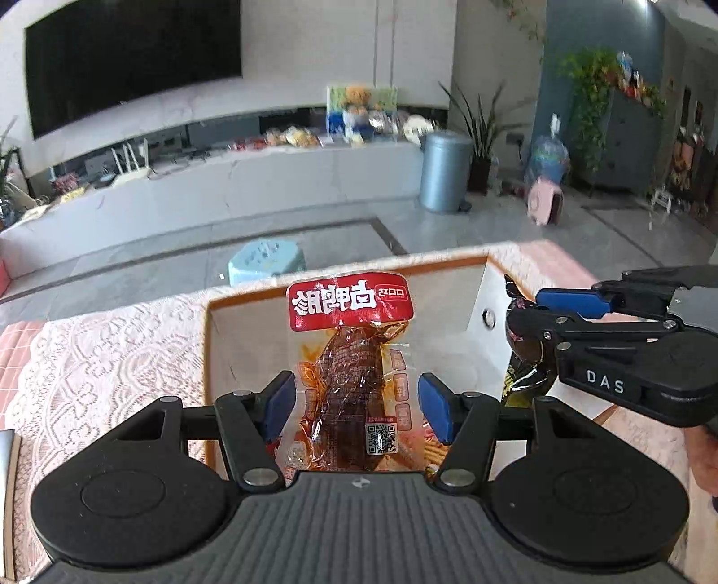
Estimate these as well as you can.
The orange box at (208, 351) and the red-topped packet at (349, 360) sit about 0.13 m from each other.
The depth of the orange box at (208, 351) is 0.23 m.
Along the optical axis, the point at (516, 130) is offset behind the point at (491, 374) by 1.60 m.
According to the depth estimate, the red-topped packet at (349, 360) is 0.15 m from the camera.
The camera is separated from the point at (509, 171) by 2.13 m.
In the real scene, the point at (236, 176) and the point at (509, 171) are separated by 1.84 m, point to point.
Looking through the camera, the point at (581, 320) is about 0.13 m away.
